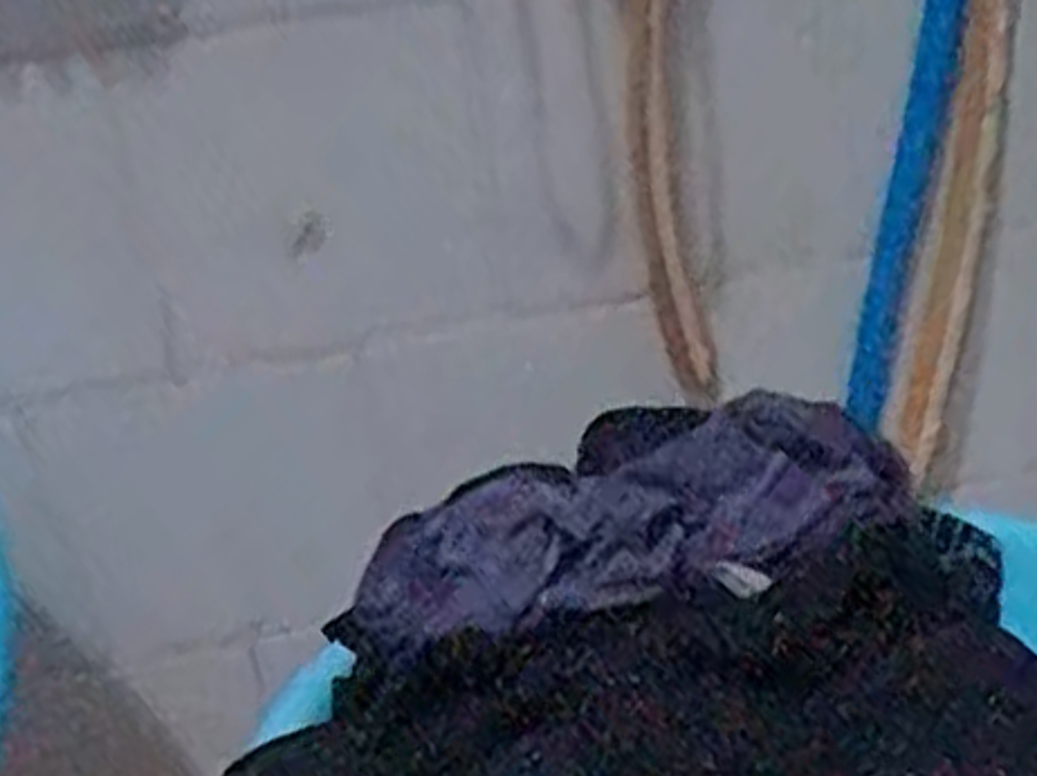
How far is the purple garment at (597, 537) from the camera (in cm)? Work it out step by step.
Edges: (350, 625), (900, 456)
Physical span ≈ 22.0 cm
Span in pixels = √((900 - 350)² + (625 - 456)²) = 575 px
Focal length ≈ 1500 px
Distance = focal length × physical span / span in pixels = 1500 × 22.0 / 575 = 57.4 cm
